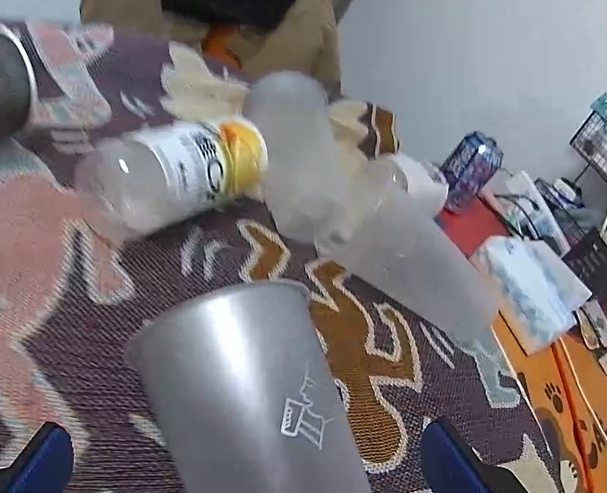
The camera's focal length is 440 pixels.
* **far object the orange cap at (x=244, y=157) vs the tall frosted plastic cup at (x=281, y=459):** the orange cap
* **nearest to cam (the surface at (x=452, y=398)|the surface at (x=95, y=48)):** the surface at (x=452, y=398)
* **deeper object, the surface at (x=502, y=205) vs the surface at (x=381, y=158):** the surface at (x=502, y=205)
